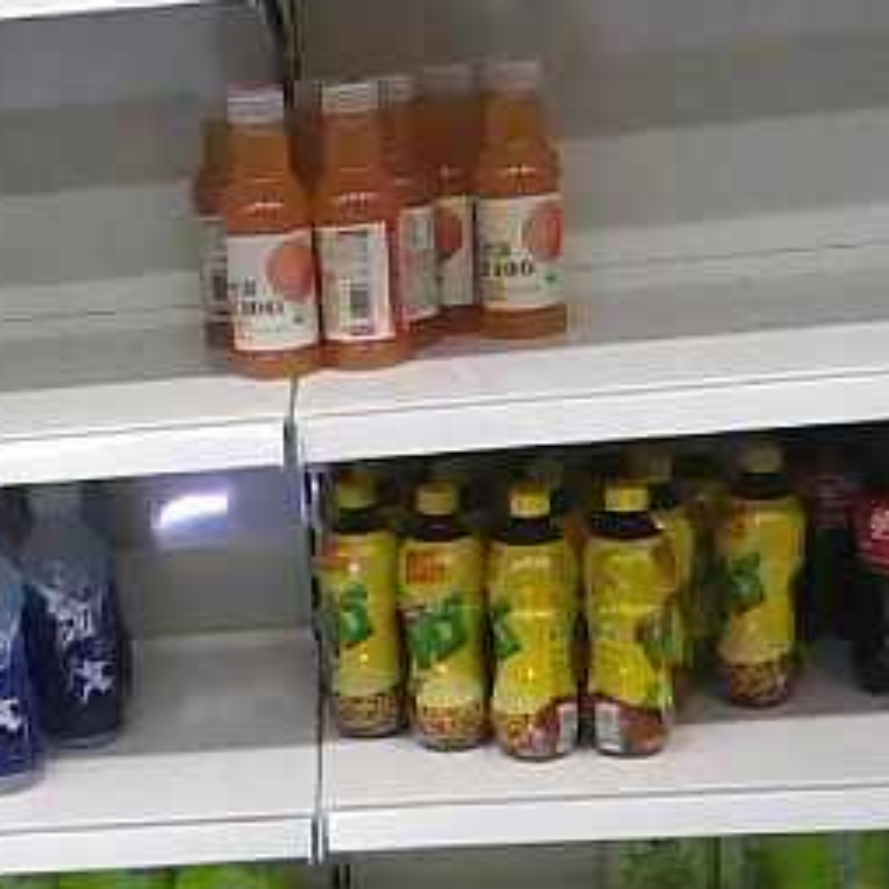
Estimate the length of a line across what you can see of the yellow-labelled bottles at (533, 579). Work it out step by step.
True size ≈ 20.9 cm
Edges: (533, 481), (533, 757)
Size in the image = 757 − 481 = 276 px
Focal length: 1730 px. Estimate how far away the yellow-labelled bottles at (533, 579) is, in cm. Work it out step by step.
Depth = focal length × true size ÷ size in the image = 1730 × 20.9 ÷ 276 = 131.0 cm
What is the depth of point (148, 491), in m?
1.56
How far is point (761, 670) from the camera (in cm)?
134.0
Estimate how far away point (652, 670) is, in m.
1.27
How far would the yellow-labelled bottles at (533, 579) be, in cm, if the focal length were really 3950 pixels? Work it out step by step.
Depth = focal length × true size ÷ size in the image = 3950 × 20.9 ÷ 276 = 299.1 cm
